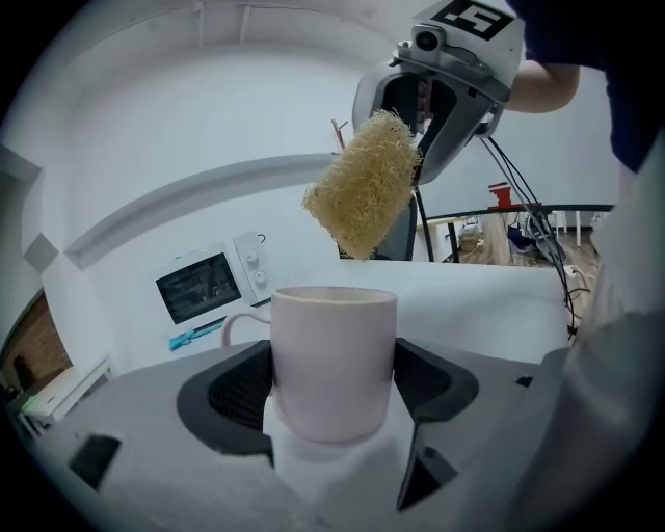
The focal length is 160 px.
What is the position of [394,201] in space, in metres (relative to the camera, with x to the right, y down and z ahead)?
(0.038, -0.038, 0.088)

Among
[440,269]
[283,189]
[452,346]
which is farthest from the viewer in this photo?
[283,189]

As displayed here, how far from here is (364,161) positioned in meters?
0.076

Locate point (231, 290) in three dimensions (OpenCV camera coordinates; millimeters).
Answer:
(-331, 87, 458)

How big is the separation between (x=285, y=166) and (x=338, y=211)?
3.712 ft

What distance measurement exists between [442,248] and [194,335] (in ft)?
8.071

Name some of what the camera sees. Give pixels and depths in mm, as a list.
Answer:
- pale pink cup [334, 357]: 59 mm
- scrubber [364, 185]: 82 mm

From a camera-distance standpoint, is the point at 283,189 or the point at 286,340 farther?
the point at 283,189

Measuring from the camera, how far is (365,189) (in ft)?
0.273

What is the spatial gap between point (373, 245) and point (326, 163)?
4.148ft

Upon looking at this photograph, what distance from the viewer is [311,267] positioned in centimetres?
106.4

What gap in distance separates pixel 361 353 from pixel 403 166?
0.098 m

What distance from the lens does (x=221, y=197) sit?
804 mm

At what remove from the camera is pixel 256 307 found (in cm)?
50.7

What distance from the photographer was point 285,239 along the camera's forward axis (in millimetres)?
986

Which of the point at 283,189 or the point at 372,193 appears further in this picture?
the point at 283,189

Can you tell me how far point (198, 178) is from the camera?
2.171ft

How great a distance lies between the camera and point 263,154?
777mm
